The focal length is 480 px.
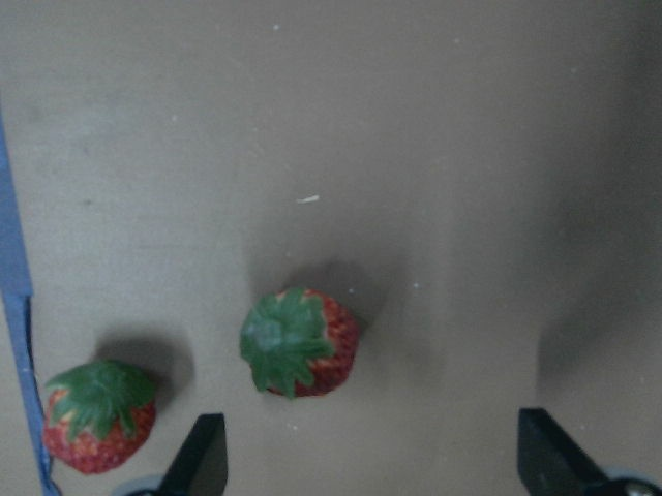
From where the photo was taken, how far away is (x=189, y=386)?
162mm

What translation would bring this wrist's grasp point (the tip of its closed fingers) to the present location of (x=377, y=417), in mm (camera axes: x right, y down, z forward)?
(3, 1, 7)

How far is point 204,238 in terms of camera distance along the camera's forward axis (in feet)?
0.475

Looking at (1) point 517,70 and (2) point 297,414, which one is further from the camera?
(2) point 297,414

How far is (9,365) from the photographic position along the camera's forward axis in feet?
0.518

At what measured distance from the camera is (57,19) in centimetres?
12.4

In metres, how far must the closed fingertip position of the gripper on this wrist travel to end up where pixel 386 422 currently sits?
0.011

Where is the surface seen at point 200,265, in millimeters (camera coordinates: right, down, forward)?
(-41, 5, 148)

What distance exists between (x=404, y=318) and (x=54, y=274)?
0.361 ft

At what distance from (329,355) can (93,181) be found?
84mm

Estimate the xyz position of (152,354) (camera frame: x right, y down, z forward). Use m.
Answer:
(-0.059, 0.035, 0.158)

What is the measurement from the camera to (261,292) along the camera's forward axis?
15.2 centimetres

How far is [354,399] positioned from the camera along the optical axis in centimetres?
16.5

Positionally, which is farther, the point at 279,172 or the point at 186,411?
the point at 186,411

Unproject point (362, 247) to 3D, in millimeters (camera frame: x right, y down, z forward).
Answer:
(9, -1, 147)

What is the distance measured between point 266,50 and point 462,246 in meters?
0.080

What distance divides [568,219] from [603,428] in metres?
0.082

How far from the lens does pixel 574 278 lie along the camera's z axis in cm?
15.2

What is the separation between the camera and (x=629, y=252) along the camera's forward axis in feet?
0.492

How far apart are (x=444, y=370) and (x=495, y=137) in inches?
3.05

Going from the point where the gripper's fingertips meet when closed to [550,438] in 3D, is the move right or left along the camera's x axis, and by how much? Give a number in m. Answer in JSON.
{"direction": "right", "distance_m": 0.045}

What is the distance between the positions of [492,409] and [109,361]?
12.8 cm

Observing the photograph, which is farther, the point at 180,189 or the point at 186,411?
the point at 186,411

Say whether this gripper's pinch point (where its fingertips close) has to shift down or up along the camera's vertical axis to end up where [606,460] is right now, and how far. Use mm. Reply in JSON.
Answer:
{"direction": "down", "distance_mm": 20}

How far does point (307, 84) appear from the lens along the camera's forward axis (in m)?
0.131
